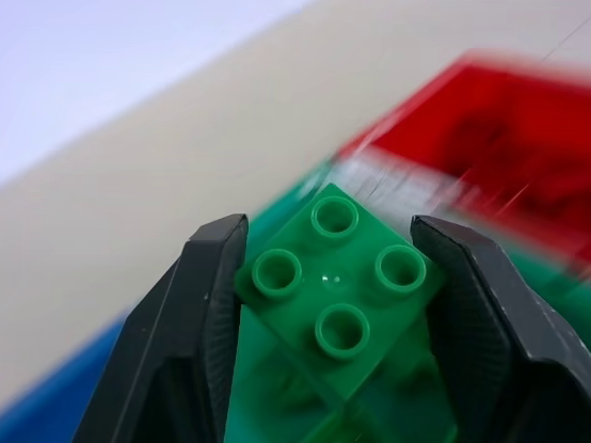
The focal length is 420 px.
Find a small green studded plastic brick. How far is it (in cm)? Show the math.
Location: (338, 286)
Opposite edges: (279, 230), (393, 344)
Size in the image = sqrt((393 - 279)^2 + (344 - 230)^2) = 161 px
Real size ≈ 3.2 cm
Depth = focal length * real size / size in the image = 420 * 3.2 / 161 = 8.3 cm
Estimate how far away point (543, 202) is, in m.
0.214
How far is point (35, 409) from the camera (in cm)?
15.9
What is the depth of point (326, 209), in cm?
8.9
